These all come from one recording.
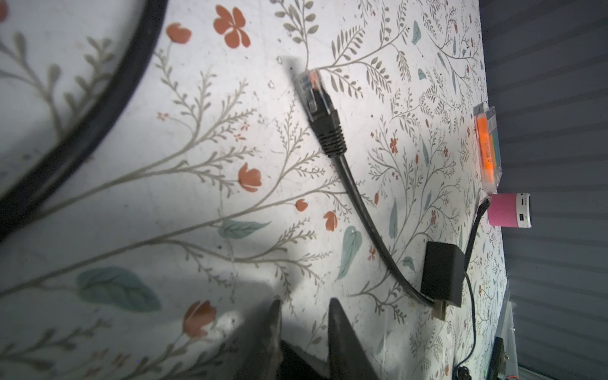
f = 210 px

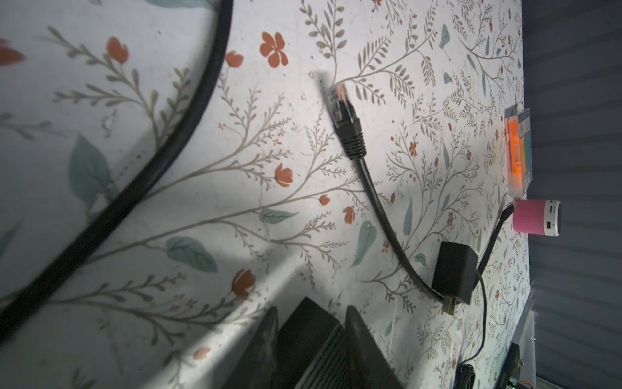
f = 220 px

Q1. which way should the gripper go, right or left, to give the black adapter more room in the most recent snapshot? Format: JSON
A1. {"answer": "left"}

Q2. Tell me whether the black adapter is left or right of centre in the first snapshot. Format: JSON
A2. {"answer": "right"}

